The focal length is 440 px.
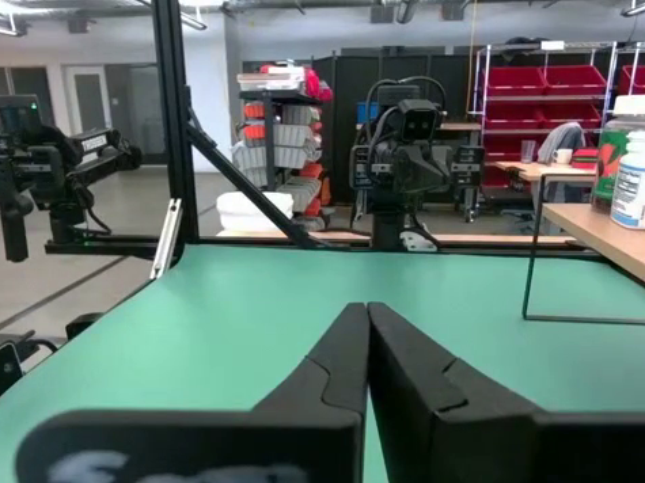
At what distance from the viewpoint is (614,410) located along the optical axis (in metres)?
0.37

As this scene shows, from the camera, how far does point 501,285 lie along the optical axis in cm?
63.2

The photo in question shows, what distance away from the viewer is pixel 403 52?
4339 mm

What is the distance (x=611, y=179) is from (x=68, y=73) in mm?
5676

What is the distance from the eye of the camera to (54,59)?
4757mm

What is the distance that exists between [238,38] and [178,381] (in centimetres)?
535.8

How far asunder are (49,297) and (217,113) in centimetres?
332.8

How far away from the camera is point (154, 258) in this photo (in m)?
0.79

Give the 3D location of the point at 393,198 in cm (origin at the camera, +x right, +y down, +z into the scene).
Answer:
(11.8, -7.1, 73.6)

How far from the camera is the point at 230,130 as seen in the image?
534.7 cm

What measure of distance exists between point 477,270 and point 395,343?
2.113 feet

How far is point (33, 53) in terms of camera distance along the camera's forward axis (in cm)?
474.8

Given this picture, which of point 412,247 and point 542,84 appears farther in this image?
point 542,84

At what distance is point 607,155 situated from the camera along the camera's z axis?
429 millimetres

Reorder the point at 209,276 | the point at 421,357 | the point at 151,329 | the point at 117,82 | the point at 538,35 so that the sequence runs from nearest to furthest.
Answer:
the point at 421,357, the point at 151,329, the point at 209,276, the point at 538,35, the point at 117,82

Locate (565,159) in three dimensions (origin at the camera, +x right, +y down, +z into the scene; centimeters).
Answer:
(152.2, -51.3, 273.4)

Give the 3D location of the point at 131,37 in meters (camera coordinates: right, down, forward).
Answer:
(-2.095, -2.234, 4.770)

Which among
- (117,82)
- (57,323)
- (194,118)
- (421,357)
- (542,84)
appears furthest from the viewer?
(117,82)

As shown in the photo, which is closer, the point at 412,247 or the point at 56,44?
the point at 412,247

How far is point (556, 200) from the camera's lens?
273.4 cm

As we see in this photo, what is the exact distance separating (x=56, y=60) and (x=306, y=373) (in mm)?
5880

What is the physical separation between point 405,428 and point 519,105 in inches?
174.59
